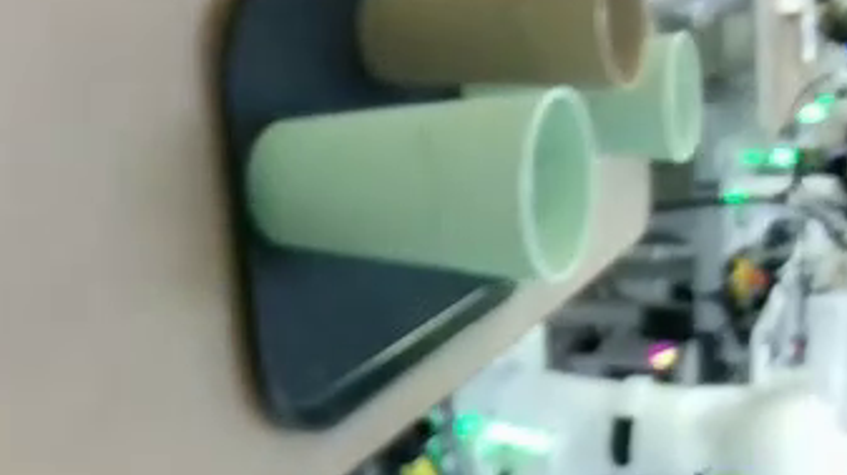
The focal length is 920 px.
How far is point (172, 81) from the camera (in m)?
0.427
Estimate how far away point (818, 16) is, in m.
2.372
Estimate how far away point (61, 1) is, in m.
0.368
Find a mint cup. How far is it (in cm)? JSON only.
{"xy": [476, 187], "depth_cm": 39.1}
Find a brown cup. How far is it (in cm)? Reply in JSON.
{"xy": [554, 13], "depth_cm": 47.1}
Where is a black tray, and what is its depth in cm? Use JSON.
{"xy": [335, 325], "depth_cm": 53.9}
